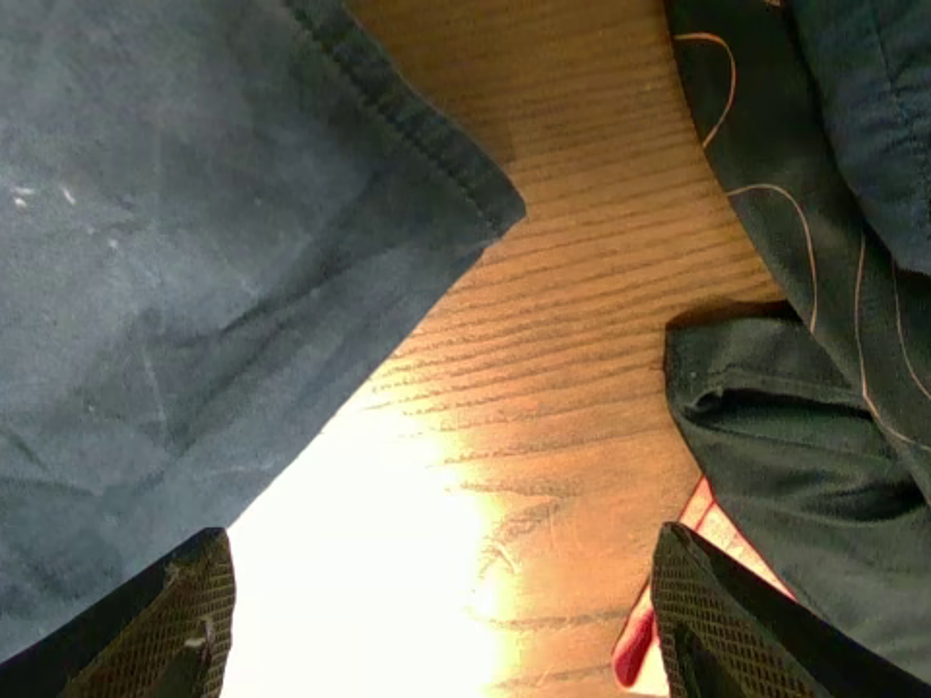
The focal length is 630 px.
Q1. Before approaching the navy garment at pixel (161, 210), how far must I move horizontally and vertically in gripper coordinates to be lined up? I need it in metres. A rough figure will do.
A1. 0.08 metres to the left, 0.03 metres up.

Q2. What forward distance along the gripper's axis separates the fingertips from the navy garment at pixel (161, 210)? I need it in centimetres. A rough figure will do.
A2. Approx. 10 centimetres.

